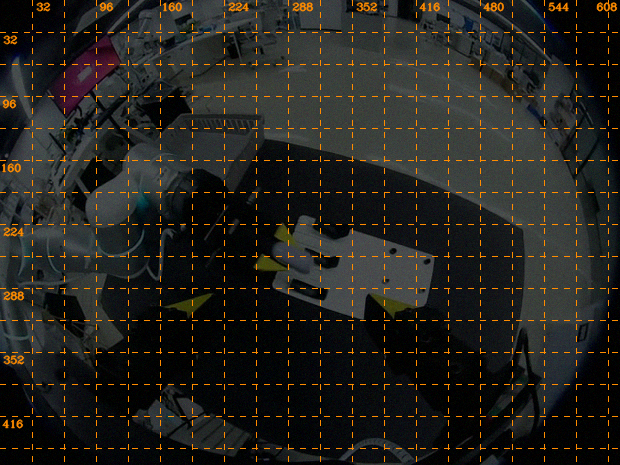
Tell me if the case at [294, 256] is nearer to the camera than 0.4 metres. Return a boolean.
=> true
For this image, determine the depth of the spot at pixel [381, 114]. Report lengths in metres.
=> 1.611
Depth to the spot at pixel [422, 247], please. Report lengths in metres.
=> 0.364
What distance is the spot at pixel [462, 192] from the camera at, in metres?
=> 1.162
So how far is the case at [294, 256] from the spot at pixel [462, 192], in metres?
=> 1.578
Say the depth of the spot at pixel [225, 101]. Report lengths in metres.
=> 2.011
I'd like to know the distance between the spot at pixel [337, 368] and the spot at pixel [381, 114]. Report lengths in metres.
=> 1.981
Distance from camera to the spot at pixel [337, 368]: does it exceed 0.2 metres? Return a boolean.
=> true
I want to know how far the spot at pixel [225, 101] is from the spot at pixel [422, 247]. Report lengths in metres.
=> 2.524
